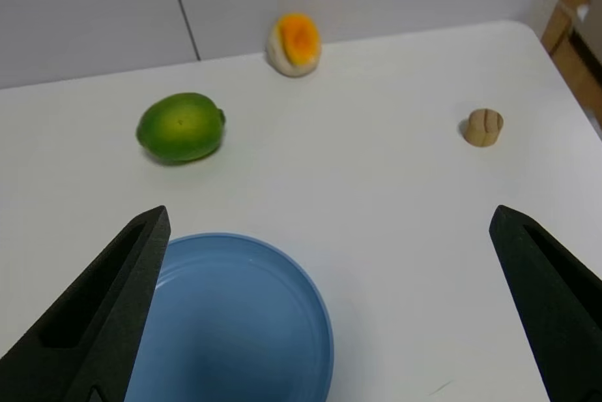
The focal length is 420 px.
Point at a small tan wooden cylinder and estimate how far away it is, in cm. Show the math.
Pixel: (484, 126)
Edges: (476, 146), (490, 109)
Apparent span = sqrt((490 - 476)^2 + (146 - 109)^2) = 40 px
Real span ≈ 3.7 cm
Depth = focal length * real span / apparent span = 420 * 3.7 / 40 = 38.9 cm
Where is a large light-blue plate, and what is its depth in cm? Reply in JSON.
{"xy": [229, 384], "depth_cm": 30.9}
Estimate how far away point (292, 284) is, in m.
0.336
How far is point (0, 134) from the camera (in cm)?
49.3
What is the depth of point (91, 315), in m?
0.084
